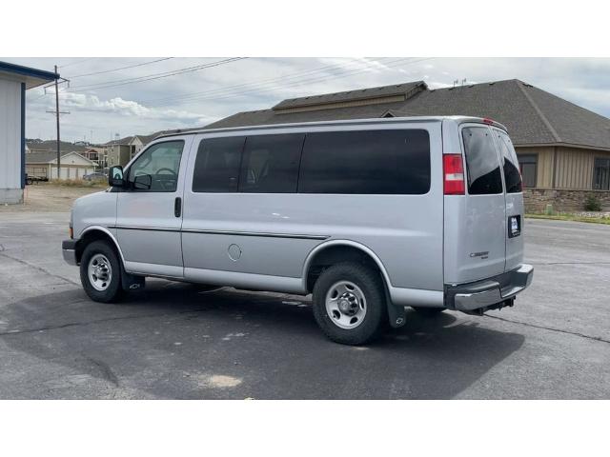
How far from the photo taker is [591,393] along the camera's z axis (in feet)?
15.6

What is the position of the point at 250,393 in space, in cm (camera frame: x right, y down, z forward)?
(-43, 129, 470)

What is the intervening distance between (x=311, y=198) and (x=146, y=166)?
8.50ft

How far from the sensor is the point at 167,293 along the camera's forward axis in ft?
28.8

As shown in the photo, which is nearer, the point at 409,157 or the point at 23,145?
the point at 409,157

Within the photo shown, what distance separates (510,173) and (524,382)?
2.28m

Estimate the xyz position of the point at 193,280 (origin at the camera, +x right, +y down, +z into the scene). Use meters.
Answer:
(-1.34, 0.62, 7.24)

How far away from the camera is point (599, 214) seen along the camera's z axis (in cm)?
2972

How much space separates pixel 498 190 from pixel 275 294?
3.82 m

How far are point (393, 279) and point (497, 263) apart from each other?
1.08 metres

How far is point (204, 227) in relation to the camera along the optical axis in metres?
7.00

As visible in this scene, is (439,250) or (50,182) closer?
(439,250)

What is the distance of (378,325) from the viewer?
5844 mm

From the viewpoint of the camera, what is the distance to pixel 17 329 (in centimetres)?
659

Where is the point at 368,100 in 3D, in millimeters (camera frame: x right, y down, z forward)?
(4090, -8273, 39031)

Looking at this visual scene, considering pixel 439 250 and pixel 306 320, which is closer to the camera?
pixel 439 250

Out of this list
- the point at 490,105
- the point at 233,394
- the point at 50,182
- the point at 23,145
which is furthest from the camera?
the point at 50,182

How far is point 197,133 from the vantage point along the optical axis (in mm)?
7344

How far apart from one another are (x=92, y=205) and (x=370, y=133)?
13.6 feet

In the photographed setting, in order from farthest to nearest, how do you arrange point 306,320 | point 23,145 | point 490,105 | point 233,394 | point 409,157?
point 490,105 → point 23,145 → point 306,320 → point 409,157 → point 233,394

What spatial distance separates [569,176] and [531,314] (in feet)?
87.0

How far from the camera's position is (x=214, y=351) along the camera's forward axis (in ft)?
19.1

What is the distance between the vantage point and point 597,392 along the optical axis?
15.7 feet
